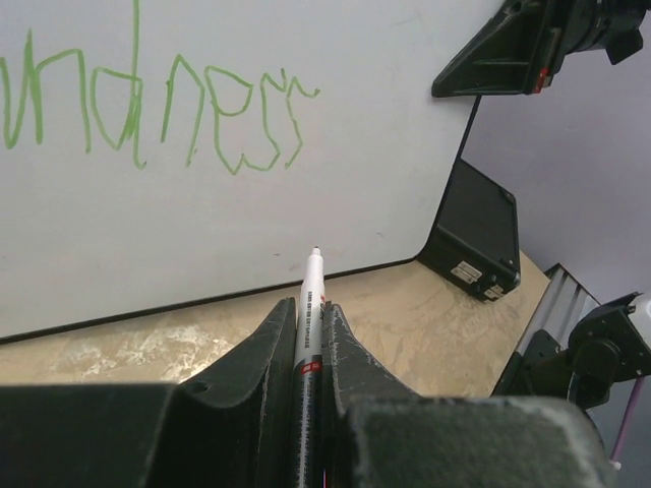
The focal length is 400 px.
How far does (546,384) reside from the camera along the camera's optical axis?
16.99 inches

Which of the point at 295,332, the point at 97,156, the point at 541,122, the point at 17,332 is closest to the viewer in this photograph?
the point at 295,332

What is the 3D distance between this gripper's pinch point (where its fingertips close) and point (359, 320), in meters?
0.274

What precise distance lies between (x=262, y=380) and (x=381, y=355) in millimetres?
344

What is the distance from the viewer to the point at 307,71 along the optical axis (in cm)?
23.9

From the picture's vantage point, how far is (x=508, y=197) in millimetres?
611

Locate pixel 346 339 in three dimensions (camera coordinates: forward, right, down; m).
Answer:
(0.101, 0.004, 0.023)

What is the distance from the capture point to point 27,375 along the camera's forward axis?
0.256m

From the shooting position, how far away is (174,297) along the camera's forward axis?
289 mm

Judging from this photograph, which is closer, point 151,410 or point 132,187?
point 151,410

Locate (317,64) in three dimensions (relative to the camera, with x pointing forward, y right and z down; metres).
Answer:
(0.240, -0.009, -0.111)

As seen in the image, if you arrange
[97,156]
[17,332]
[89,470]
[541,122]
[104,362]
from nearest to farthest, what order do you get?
[89,470]
[97,156]
[17,332]
[104,362]
[541,122]

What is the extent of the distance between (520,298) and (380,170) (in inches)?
14.82

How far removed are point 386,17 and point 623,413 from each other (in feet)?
1.908

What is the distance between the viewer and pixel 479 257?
0.487 metres

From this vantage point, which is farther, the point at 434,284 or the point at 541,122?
the point at 541,122

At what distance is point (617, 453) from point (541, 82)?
1.396ft

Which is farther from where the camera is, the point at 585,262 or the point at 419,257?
the point at 585,262

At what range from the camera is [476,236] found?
0.507 meters

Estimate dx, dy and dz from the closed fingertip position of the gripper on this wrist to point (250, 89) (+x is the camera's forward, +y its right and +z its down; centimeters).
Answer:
(7.9, -3.9, -11.5)

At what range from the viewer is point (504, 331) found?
0.517 m

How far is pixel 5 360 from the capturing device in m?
0.255

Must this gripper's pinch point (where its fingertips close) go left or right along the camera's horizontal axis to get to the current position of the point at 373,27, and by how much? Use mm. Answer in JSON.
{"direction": "right", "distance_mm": 34}

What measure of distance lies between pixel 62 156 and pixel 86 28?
0.061 meters

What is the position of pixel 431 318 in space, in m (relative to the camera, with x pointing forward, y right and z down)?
(0.469, 0.118, 0.085)

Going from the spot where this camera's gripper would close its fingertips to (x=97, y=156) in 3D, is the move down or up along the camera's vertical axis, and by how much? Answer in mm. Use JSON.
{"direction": "up", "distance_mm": 71}
